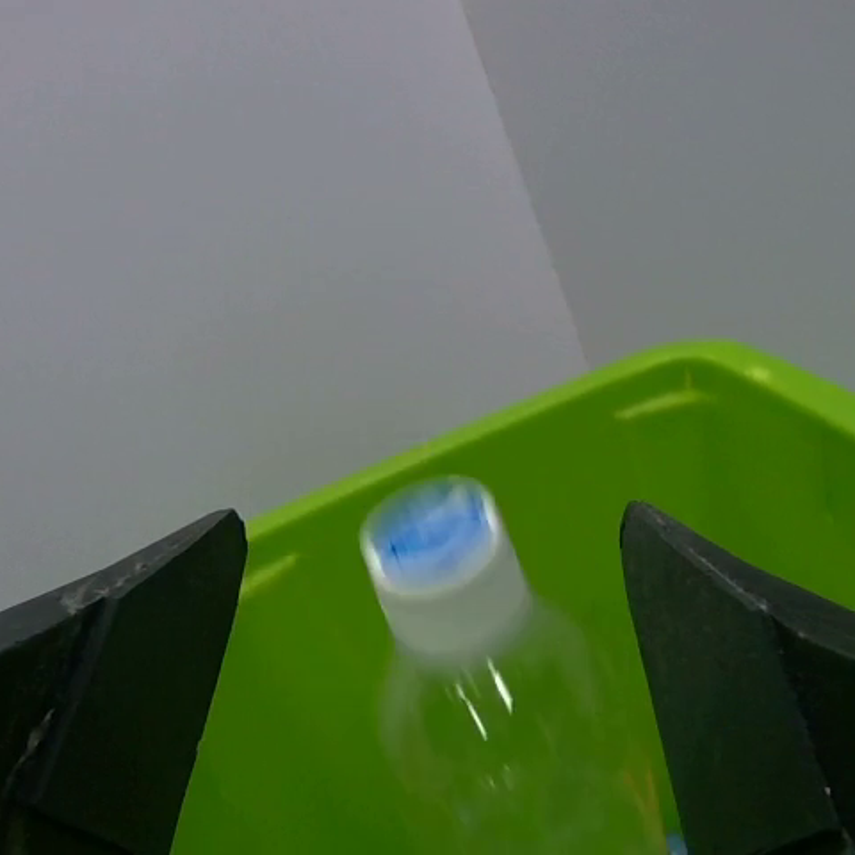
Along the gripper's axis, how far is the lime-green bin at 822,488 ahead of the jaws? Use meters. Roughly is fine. About 0.08m
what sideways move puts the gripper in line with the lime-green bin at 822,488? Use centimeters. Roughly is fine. Right by 15cm
